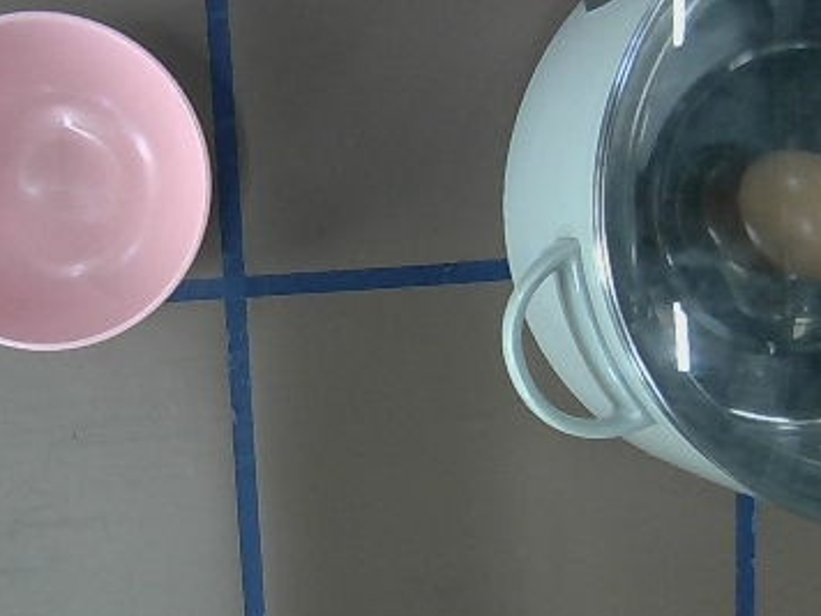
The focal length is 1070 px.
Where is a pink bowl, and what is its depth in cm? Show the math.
Pixel: (38, 160)
Edge pixels: (41, 12), (41, 349)
Size in the image = 349 − 12 = 337 px
True size ≈ 13.3 cm
Depth = focal length × true size ÷ size in the image = 1070 × 13.3 ÷ 337 = 42.2 cm
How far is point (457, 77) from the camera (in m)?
0.481
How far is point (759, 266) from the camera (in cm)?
45.2
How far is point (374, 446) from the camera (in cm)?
50.3
